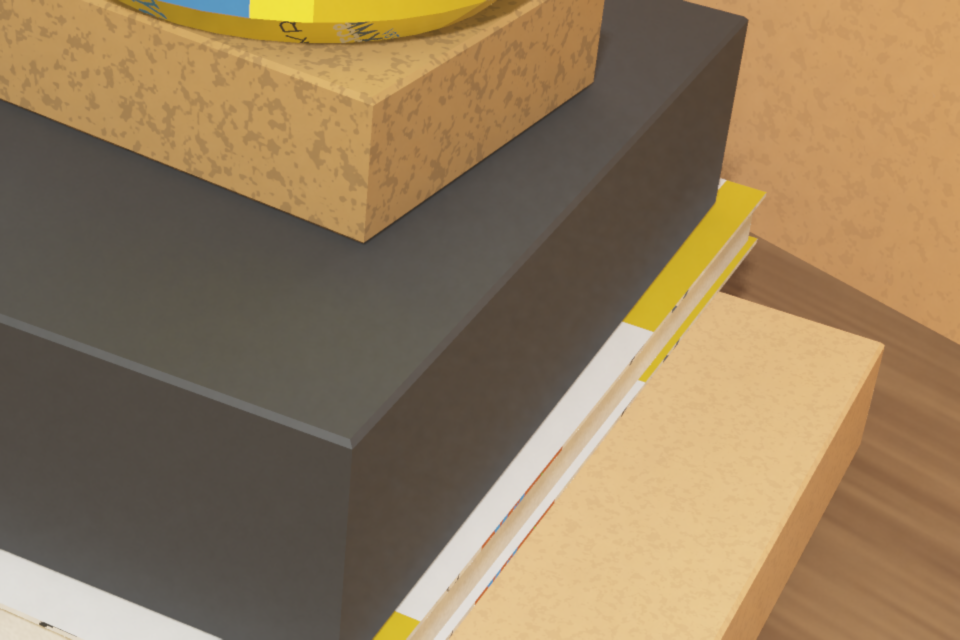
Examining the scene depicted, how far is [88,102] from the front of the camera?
0.294 metres

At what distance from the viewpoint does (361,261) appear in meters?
0.273

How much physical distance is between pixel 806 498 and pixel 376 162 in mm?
111

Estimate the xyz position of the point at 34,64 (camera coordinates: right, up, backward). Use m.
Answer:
(-0.070, 0.040, -0.296)

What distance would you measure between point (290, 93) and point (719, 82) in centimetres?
11.3

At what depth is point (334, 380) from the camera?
0.812ft

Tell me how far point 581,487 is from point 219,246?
0.083m

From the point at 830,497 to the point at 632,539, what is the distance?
2.72 inches

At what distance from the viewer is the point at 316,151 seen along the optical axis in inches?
10.77

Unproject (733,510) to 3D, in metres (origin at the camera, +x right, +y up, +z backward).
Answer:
(0.043, -0.032, -0.321)

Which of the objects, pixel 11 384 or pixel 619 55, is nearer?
pixel 11 384

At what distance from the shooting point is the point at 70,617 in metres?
0.266

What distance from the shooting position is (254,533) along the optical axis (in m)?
0.251

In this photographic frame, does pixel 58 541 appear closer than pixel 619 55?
Yes

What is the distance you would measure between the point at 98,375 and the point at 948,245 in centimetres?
22.7

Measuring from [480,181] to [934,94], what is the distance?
0.484ft

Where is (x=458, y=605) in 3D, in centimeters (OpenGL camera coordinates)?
(-0.3, -4.4, -29.1)

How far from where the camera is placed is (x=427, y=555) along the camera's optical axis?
10.97 inches

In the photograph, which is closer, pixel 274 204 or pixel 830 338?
pixel 274 204

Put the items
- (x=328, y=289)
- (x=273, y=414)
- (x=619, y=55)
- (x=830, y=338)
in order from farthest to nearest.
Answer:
(x=830, y=338) → (x=619, y=55) → (x=328, y=289) → (x=273, y=414)

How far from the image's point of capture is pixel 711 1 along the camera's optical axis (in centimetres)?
44.1

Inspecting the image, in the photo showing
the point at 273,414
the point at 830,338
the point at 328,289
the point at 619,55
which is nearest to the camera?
the point at 273,414

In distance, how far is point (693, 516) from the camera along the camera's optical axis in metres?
0.318
